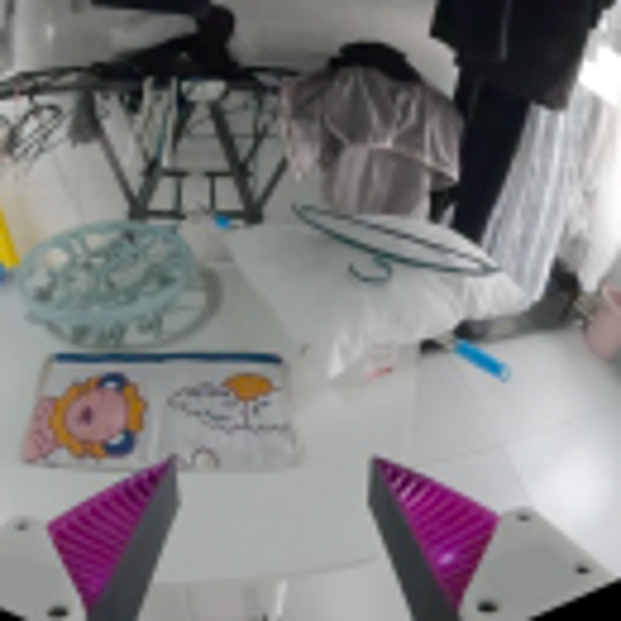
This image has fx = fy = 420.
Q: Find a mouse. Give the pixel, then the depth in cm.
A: not in the image
Q: How far does the camera sit from point (451, 269) in cm? Just the number.
A: 64.0
Q: Report the point-to-point distance between point (346, 83) and the white table @ (317, 446). In cm, please. Just the number.
A: 101.9
